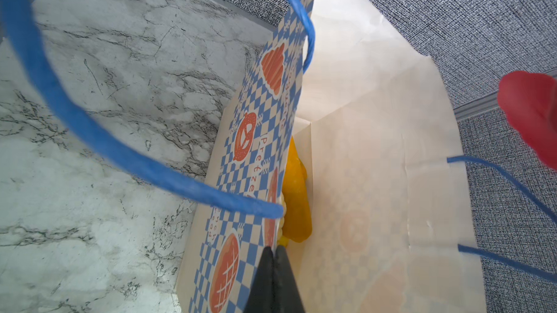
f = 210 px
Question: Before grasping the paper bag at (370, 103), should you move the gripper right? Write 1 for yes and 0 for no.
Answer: 1

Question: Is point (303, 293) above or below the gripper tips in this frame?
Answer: below

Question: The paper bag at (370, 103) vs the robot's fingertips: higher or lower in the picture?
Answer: higher

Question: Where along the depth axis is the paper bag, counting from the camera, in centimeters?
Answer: 24.0 centimetres

